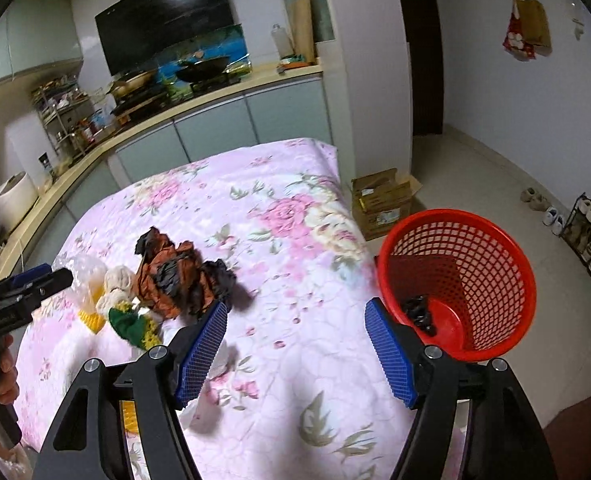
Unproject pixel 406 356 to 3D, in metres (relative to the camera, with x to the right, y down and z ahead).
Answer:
(0.039, 0.040, 0.073)

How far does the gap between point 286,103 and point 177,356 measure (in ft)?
3.986

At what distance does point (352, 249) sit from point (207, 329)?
0.648 feet

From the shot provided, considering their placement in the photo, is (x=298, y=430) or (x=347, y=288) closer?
(x=298, y=430)

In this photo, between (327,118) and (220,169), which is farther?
(327,118)

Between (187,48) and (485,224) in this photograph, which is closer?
(485,224)

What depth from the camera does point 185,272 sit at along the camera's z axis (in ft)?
0.695

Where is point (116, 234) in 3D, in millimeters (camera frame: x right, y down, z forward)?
(-349, -12, 394)

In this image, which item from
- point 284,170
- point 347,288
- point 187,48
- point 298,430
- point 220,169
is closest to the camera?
point 298,430

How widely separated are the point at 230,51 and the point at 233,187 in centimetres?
142.7

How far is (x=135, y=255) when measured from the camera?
0.334 meters

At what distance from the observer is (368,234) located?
115.4 centimetres

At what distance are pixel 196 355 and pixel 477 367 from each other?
10.4 cm

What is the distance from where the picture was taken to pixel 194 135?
3.466ft

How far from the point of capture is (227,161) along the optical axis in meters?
0.486

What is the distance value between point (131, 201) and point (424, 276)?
607 mm

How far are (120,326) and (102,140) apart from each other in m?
1.478

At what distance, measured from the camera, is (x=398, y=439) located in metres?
0.122

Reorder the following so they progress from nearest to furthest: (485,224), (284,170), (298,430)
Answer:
1. (298,430)
2. (485,224)
3. (284,170)

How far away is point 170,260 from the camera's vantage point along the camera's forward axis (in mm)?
214

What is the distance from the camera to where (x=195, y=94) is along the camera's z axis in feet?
3.478

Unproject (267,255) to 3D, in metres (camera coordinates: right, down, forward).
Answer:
(-0.032, 0.018, 0.275)

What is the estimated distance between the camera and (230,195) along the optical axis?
0.387 m
